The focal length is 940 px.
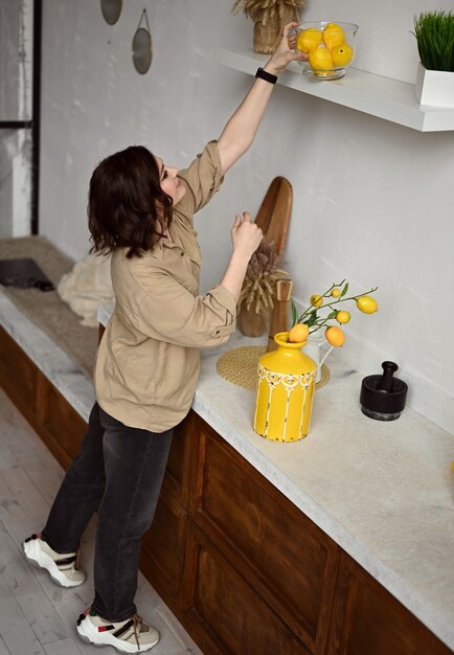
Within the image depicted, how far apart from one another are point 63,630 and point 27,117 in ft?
7.80

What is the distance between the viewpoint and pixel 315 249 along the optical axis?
2.59 m

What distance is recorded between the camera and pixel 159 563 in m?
2.64

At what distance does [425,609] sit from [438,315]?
0.79 m

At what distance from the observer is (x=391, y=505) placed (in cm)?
192

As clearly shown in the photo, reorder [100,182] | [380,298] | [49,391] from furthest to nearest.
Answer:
1. [49,391]
2. [380,298]
3. [100,182]

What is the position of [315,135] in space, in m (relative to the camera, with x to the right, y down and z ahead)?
(0.23, -0.51, 2.51)

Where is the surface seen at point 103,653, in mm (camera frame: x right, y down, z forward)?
(-323, 850, 2463)

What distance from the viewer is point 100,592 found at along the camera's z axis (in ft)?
8.04

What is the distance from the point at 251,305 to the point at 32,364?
3.57ft

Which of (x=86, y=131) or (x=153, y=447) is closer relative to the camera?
(x=153, y=447)

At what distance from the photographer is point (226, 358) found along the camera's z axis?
2.51 meters

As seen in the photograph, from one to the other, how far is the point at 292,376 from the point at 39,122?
96.9 inches

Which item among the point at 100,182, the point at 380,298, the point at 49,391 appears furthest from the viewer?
the point at 49,391

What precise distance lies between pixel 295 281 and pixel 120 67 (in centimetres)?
123

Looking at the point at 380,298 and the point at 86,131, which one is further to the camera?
the point at 86,131

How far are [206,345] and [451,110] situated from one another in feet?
2.36

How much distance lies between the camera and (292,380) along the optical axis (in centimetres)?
210

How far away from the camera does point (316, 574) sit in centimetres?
198

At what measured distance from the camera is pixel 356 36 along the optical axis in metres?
2.30

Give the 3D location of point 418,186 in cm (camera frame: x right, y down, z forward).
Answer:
(45, -33, 221)

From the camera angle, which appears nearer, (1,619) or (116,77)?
(1,619)

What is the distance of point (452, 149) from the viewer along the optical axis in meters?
2.09
